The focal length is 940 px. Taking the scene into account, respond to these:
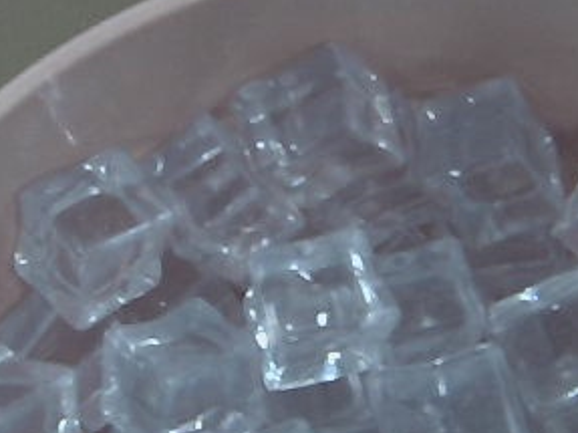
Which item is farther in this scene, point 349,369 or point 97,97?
point 349,369

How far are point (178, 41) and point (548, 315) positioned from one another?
0.289 ft

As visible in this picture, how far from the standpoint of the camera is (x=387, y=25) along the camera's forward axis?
0.516 ft

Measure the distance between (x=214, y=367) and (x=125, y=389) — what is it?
0.017 m

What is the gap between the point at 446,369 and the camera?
176 millimetres

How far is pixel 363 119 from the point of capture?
174 mm

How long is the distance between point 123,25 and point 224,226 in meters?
0.048

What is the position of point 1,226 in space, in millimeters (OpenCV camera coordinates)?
(-48, 2, 154)

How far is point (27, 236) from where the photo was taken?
161 mm

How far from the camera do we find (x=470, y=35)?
0.531 feet

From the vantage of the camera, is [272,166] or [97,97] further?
[272,166]

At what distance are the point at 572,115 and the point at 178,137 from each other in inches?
2.91

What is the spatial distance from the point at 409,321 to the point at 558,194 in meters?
0.037

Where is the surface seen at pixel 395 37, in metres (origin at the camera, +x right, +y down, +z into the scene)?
(0.018, -0.031, 0.161)

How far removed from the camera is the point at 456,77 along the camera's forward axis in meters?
0.174

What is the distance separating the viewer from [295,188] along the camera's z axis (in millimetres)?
175

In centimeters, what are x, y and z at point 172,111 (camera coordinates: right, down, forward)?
(-2.0, -1.8, 16.2)

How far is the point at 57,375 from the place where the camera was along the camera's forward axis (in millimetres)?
168

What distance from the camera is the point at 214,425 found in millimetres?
169

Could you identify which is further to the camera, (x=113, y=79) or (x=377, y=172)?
(x=377, y=172)
